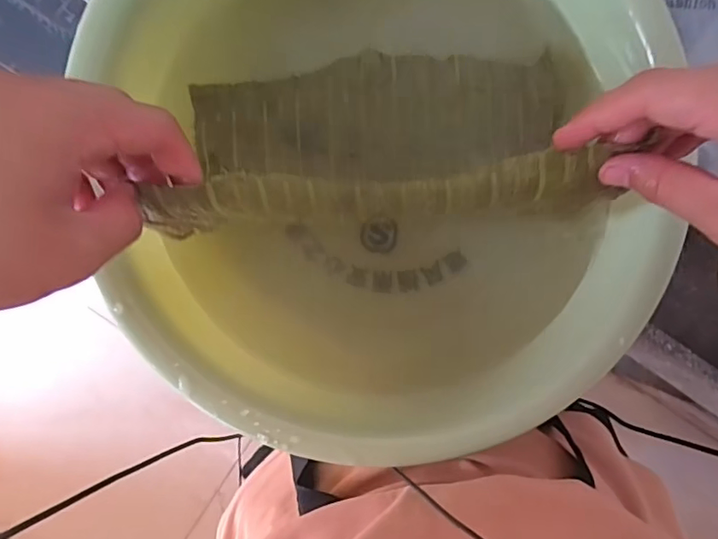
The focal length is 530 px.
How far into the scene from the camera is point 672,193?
21.7cm

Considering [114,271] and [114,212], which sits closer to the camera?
[114,212]

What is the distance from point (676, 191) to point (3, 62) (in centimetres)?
46.9

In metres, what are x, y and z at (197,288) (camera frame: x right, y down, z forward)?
(-0.104, 0.013, 0.350)

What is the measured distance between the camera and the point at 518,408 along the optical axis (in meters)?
0.301

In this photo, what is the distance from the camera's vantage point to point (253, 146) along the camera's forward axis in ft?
1.156

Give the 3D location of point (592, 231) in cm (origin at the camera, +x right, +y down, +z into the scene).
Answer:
(15.8, -2.5, 34.7)

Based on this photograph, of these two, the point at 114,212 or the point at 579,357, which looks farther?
the point at 579,357

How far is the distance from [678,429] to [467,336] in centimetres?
121.1

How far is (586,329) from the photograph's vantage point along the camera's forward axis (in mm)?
309

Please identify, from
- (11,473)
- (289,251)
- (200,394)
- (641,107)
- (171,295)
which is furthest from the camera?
(11,473)

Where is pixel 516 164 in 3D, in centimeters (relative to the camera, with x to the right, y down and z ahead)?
(7.8, -5.1, 25.8)

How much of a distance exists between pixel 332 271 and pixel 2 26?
0.309 meters

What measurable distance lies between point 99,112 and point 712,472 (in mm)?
1684

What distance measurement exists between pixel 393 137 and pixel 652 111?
17.3cm

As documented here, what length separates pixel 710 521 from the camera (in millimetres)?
1342

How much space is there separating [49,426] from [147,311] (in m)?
1.397

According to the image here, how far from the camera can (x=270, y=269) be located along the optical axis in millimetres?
380

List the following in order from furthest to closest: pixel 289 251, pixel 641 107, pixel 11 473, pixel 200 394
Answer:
pixel 11 473
pixel 289 251
pixel 200 394
pixel 641 107

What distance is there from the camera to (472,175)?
26.2cm

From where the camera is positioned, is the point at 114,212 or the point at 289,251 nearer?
the point at 114,212

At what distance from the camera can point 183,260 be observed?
0.354 m

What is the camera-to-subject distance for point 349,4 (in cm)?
38.0
